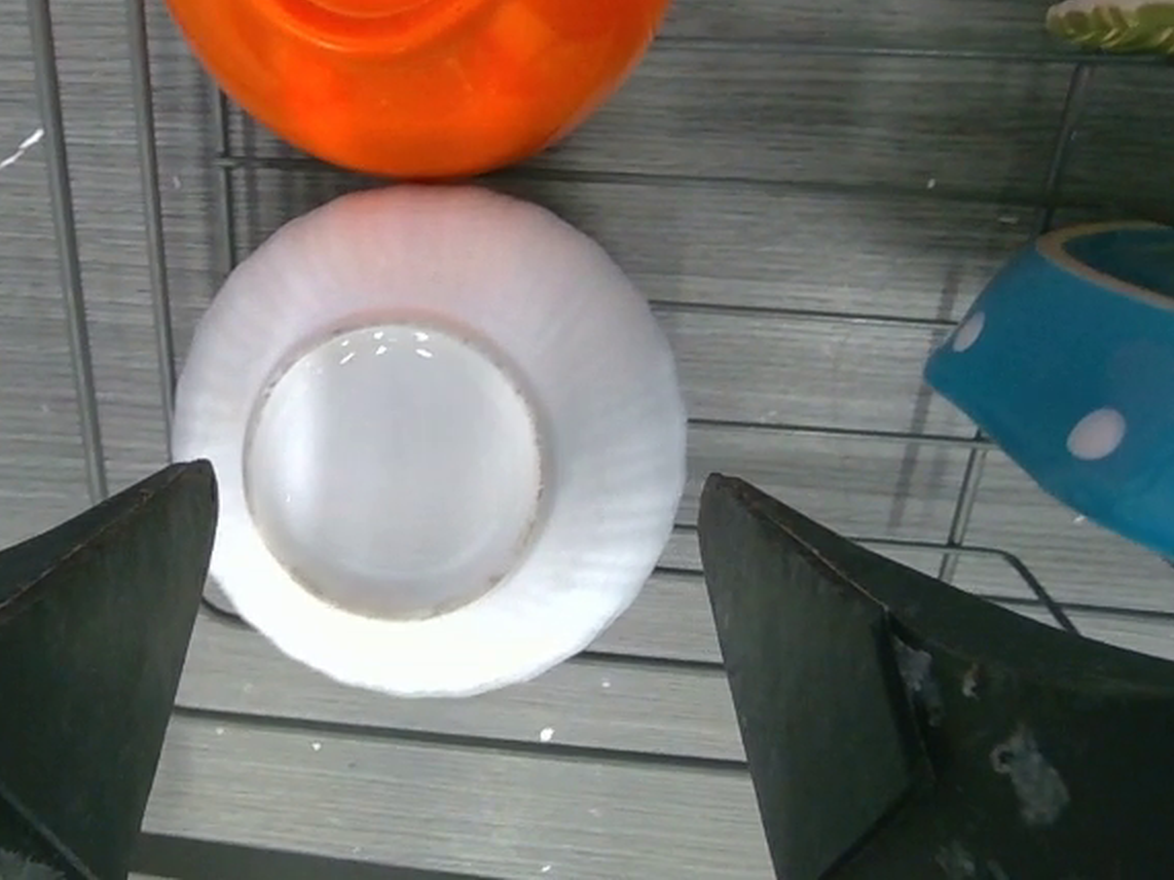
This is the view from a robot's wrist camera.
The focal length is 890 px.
Query: 6 cm: is the white bowl at (434, 412) wider than that? True or false?
Result: True
Query: Figure out whether the white bowl at (434, 412) or the dish rack is nearer the camera. Tell me briefly.
Result: The white bowl is closer to the camera.
Query: Tell me the distance from the camera to the orange bowl at (416, 25). Tell me briefly.
Result: About 14.5 cm from the camera.
